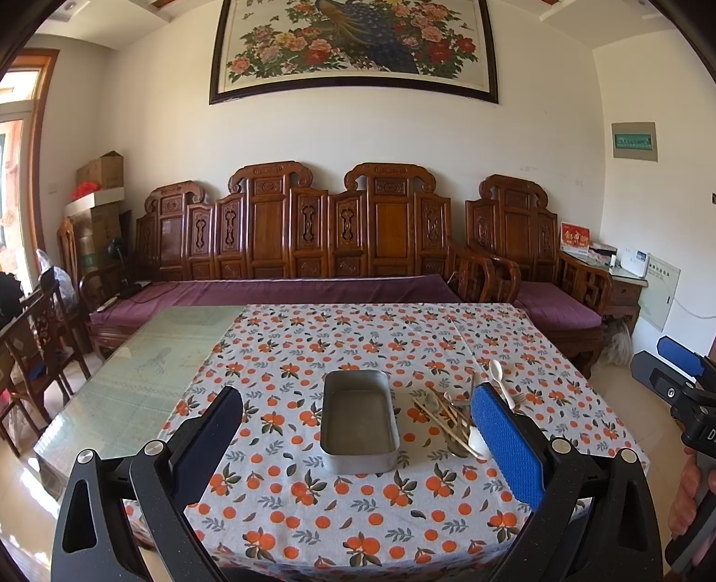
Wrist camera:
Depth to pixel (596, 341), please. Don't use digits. Forty-three inches.
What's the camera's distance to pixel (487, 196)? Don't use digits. Sixty inches.
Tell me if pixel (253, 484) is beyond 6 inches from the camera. Yep.
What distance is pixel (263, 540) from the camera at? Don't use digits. Ten inches.
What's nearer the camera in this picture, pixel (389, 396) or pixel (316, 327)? Pixel (389, 396).
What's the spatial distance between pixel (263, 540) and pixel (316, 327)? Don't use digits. Twenty-four inches.
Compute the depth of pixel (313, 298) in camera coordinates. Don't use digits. Fifty-one inches.
